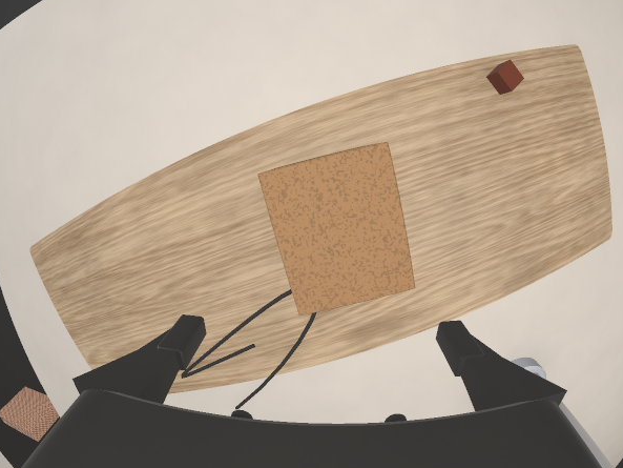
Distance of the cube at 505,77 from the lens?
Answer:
0.188 metres
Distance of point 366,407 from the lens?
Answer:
0.291 metres
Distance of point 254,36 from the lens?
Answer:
0.205 metres
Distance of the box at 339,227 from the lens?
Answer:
0.157 metres
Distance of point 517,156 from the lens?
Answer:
0.222 metres
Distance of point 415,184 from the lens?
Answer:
0.232 metres
